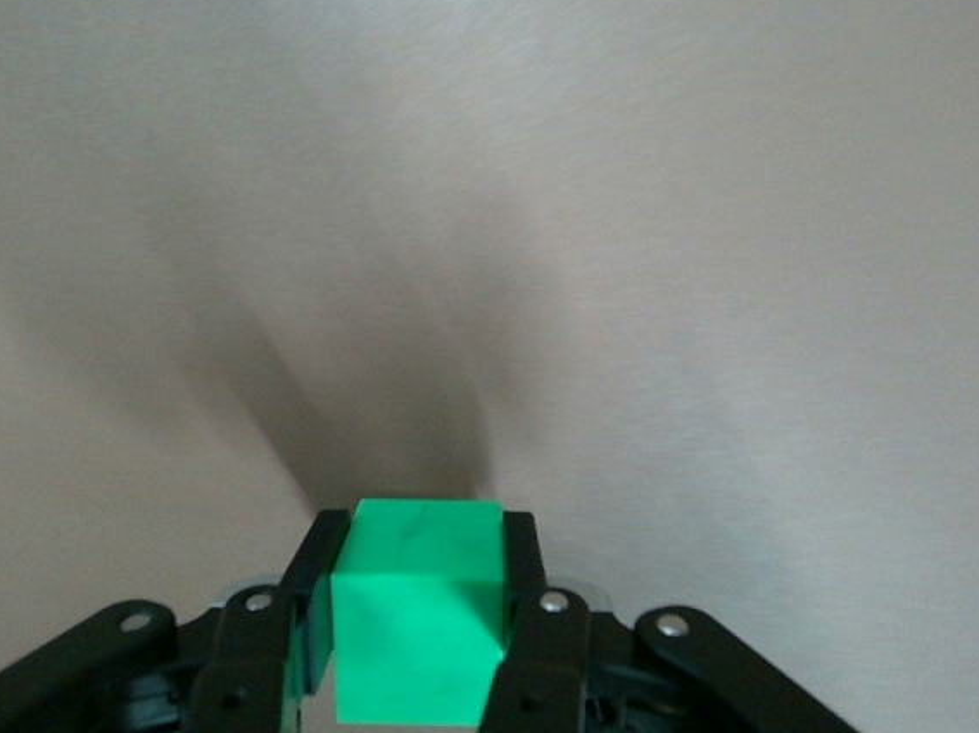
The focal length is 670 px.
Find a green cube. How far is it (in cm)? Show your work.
Location: (416, 582)
Endpoints: (334, 613), (503, 613)
Size in the image = 503 - 334 = 169 px
Actual size ~ 3.1 cm
Depth = focal length * actual size / size in the image = 670 * 3.1 / 169 = 12.3 cm
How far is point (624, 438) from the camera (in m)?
0.157
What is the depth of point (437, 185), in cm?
14.8
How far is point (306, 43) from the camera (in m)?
0.144
